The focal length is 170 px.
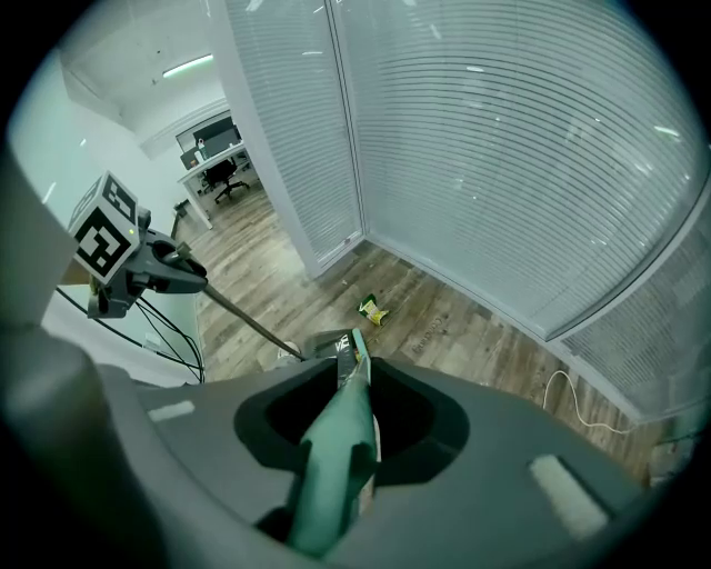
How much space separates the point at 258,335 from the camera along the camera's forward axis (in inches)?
32.30

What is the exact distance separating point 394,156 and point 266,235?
4.061 feet

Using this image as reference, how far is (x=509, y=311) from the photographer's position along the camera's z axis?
0.655 metres

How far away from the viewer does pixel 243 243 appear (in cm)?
136.5

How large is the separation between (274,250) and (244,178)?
10.560ft

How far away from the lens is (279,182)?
0.558 metres

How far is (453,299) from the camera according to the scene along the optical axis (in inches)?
31.38

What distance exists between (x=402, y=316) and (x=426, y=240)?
403 millimetres

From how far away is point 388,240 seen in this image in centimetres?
103.3

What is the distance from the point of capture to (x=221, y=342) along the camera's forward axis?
2.657 feet

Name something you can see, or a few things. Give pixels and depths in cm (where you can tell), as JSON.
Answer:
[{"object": "wrapper", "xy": [372, 310], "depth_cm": 80.2}, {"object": "green broom handle", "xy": [339, 455]}]

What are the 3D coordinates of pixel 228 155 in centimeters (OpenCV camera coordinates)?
(-156.3, -154.0, 149.6)

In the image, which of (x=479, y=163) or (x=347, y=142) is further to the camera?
(x=347, y=142)

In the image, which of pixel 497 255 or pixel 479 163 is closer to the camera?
pixel 479 163

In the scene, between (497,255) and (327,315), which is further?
(327,315)

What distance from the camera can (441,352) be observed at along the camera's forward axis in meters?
0.658

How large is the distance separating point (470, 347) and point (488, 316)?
0.205 metres

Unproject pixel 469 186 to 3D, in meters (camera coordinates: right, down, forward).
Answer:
(0.409, -0.335, 0.489)
